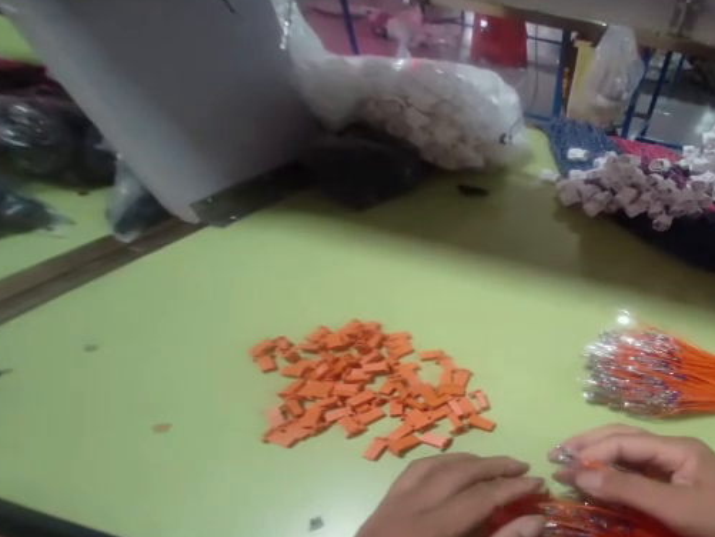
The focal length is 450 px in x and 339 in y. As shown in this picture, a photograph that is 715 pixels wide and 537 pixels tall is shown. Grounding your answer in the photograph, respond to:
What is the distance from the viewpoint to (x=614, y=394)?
1.042 feet

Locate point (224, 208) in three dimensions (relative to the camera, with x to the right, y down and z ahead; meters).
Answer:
(-0.136, -0.085, 0.691)

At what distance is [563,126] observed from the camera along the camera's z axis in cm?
80.7

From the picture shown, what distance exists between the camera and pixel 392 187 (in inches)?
27.22

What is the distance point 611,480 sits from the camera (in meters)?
0.198

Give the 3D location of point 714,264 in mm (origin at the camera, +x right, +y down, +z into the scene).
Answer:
(415, -24, 460)

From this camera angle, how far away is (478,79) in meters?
0.668

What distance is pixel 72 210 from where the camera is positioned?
2.362ft

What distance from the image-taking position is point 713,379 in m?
0.297

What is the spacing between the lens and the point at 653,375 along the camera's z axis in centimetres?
30.9

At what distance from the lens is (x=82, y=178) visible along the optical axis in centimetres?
77.8

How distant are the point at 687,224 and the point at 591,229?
5.01 inches

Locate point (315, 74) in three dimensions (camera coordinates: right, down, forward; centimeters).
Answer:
(-3.0, -28.7, 65.9)
